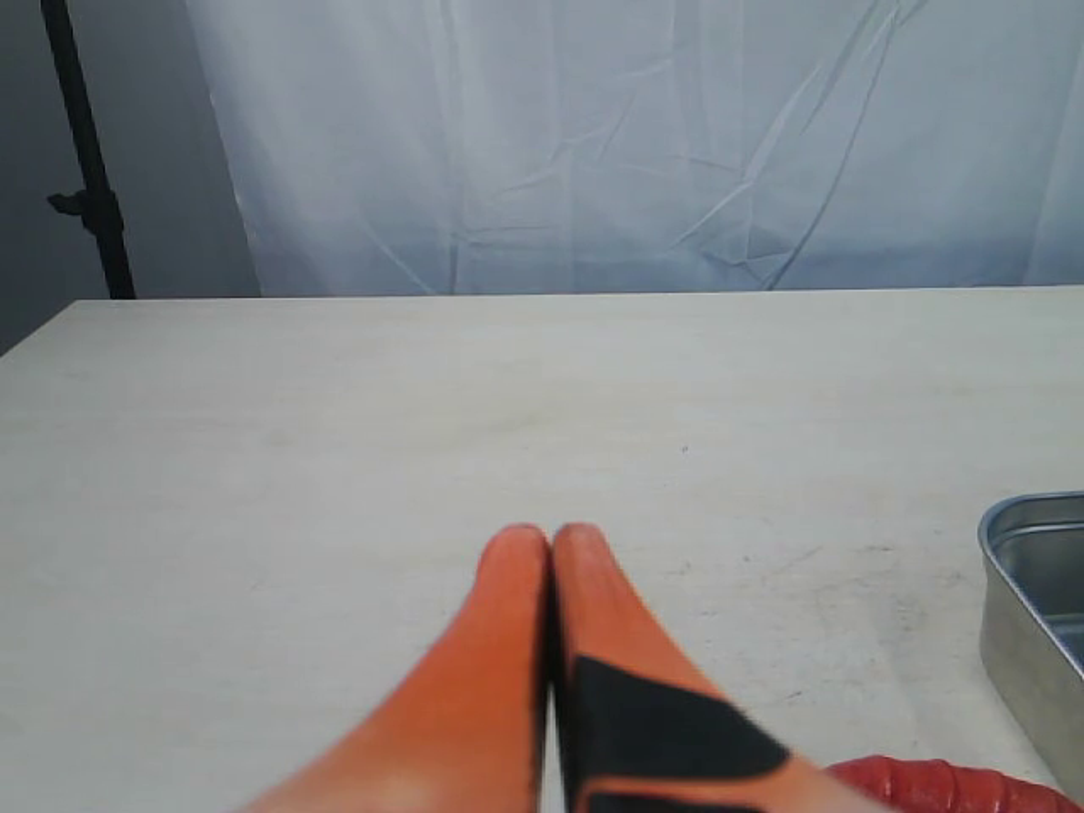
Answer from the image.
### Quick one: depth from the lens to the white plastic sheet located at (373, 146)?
70.4 centimeters

